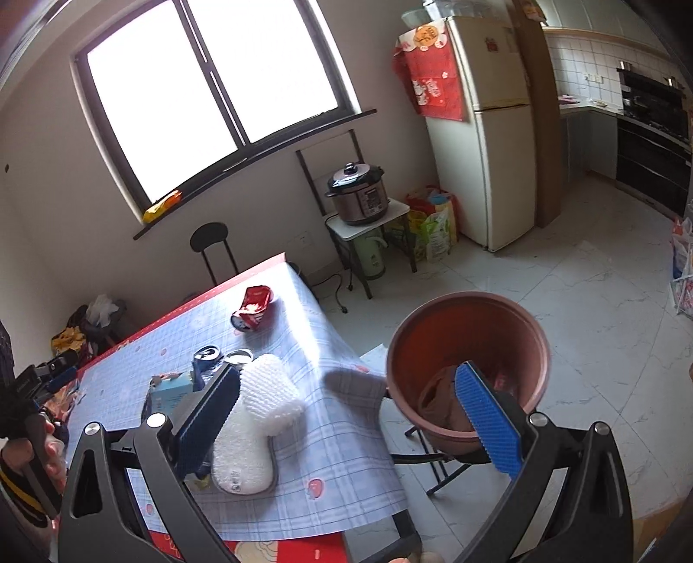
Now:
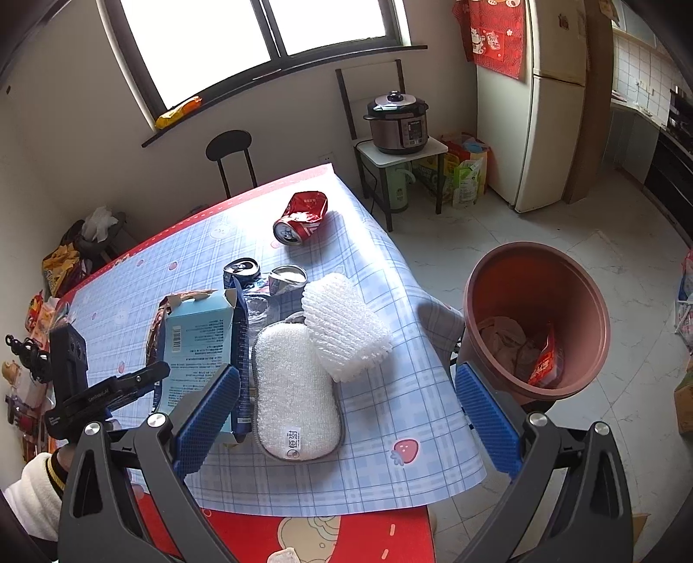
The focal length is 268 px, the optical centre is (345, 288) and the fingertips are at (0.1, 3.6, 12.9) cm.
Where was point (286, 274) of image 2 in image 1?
[236, 357]
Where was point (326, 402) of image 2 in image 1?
[261, 451]
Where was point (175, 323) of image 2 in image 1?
[157, 395]
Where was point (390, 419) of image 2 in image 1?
[304, 463]
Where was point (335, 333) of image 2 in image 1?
[257, 400]
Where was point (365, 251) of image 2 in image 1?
[296, 332]
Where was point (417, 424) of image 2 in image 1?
[321, 467]
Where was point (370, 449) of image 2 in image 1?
[295, 487]
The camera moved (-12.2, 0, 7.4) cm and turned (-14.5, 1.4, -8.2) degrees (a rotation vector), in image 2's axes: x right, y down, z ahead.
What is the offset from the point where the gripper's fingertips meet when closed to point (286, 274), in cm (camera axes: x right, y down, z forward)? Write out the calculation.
In image 1: (236, 357)
Lens distortion: too large to triangulate
Estimated depth ≈ 34.9 cm
Right of the camera = (x - centre x) · depth / focal length = (286 - 345) · 34.9 / 268 = -7.7 cm
Down from the camera = (y - centre y) · depth / focal length = (274 - 288) · 34.9 / 268 = -1.8 cm
From the fingertips = (right, down, depth) - fingertips = (-7.7, -1.8, 34.9) - (0.1, 3.6, 12.9) = (-7.8, -5.4, 22.0) cm
If I closed now, would that point be between the fingertips? no
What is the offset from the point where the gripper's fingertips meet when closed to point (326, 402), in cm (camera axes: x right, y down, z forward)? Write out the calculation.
In image 1: (261, 451)
Lens distortion: too large to triangulate
Estimated depth ≈ 25.8 cm
Right of the camera ≈ -1.9 cm
Down from the camera ≈ 11.8 cm
From the fingertips = (right, down, depth) - fingertips = (-1.9, 11.8, 25.8) - (0.1, 3.6, 12.9) = (-2.0, 8.2, 12.9) cm
If I closed now, would that point be between the fingertips? no
